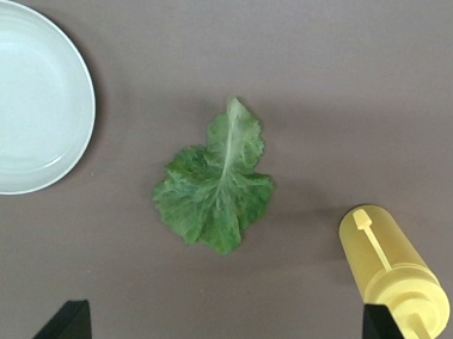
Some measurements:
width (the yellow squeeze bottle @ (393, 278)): 5.9cm.
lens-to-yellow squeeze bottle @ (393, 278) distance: 36.0cm.
